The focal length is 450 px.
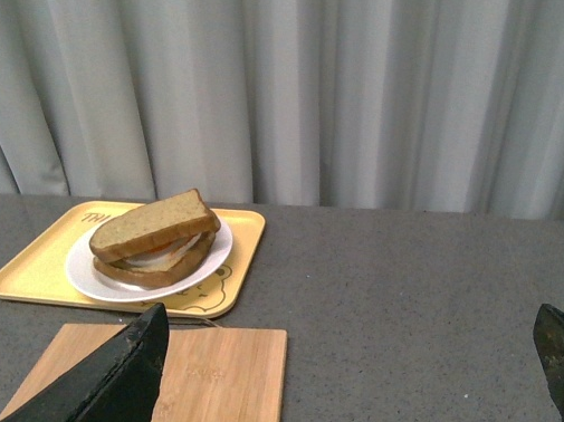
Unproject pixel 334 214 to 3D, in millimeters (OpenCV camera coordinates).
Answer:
(83, 6, 700)

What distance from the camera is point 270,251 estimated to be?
610mm

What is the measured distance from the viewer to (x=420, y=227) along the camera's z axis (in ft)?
2.17

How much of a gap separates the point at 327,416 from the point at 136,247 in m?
0.28

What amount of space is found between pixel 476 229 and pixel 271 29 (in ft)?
1.36

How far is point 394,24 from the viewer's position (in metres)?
0.58

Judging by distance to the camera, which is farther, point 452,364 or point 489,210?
point 489,210

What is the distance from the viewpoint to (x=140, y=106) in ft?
2.25

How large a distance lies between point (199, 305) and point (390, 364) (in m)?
0.22

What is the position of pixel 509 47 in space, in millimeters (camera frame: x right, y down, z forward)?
(308, -221, 584)

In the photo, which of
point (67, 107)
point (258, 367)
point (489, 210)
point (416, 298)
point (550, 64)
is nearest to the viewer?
point (258, 367)

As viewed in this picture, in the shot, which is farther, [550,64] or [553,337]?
[550,64]

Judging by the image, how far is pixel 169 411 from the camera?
378mm

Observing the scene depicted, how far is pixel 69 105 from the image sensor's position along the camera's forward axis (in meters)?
0.68

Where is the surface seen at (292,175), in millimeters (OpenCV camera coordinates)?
(17, -56, 709)

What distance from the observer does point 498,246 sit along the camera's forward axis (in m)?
0.61

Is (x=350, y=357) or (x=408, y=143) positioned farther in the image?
(x=408, y=143)

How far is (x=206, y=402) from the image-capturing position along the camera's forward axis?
1.263 feet

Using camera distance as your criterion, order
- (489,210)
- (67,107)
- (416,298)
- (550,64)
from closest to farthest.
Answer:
(416,298), (550,64), (67,107), (489,210)

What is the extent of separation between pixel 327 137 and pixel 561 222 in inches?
15.19

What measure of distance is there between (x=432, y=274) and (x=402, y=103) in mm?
258

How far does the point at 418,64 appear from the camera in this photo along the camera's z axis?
63.1 centimetres

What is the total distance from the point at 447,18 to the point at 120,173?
53.7 centimetres
